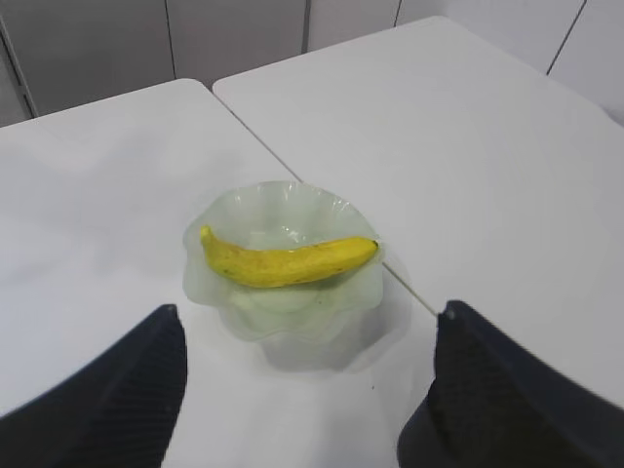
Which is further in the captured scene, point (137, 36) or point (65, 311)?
point (137, 36)

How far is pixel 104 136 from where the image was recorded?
26.50 inches

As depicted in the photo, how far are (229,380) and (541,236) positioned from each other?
0.436 m

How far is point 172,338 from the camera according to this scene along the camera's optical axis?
10.5 cm

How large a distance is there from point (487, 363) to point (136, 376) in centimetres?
6.5

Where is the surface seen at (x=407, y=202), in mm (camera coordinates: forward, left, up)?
(651, -127, 16)

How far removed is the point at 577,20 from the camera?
0.817m

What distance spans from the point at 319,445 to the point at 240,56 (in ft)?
3.716

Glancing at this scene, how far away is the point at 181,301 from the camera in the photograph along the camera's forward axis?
51.3 cm

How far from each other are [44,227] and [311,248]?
0.316m

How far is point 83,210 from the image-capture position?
0.583 m

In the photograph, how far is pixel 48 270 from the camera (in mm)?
524

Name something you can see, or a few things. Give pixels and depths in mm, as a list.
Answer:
- plate [293, 316]: 490 mm
- banana [288, 257]: 492 mm

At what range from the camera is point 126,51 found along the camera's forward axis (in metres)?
1.116

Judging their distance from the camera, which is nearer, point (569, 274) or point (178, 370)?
point (178, 370)

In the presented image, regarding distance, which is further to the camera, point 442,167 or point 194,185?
point 442,167

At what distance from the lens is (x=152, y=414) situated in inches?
3.77

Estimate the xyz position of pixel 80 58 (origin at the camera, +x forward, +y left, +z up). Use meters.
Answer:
(1.054, 0.511, 0.341)
